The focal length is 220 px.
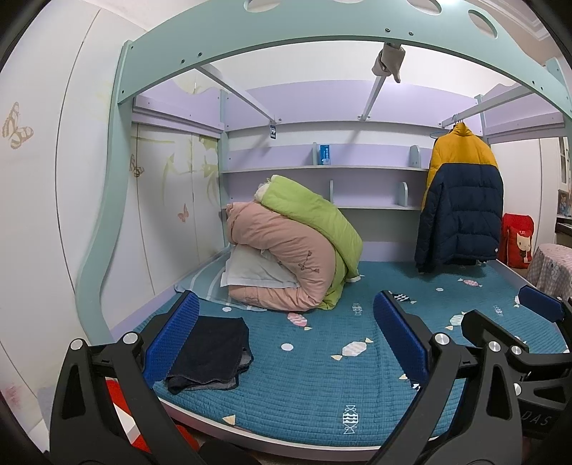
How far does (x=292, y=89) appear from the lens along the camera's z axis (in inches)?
46.75

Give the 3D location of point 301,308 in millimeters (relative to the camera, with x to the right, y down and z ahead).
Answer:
(64, 319, 859)

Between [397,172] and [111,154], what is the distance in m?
1.430

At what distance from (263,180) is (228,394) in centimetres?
120.2

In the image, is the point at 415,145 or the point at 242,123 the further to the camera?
the point at 242,123

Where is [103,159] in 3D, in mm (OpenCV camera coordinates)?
(-654, -256, 552)

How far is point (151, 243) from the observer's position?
0.842 metres

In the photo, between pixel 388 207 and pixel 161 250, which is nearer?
pixel 161 250

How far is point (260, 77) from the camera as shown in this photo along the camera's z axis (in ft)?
3.988

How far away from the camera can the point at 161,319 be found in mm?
85

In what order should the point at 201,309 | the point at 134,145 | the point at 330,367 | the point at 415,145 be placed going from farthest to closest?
the point at 415,145 > the point at 201,309 > the point at 134,145 > the point at 330,367

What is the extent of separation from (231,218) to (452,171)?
3.650 ft

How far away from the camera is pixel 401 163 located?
1170mm

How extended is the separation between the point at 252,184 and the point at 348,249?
776 mm

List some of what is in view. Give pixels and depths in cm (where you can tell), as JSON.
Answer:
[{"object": "rolled pink quilt", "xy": [282, 258], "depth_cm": 90.2}, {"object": "red bag", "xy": [517, 240]}, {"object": "covered stool", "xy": [551, 272]}, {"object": "folded dark garment", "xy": [211, 354], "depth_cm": 56.3}, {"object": "teal bedspread", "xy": [315, 393], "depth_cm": 47.6}]

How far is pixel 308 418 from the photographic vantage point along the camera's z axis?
39.3 centimetres

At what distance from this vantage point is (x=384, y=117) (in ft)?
3.636

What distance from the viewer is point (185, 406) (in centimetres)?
40.1
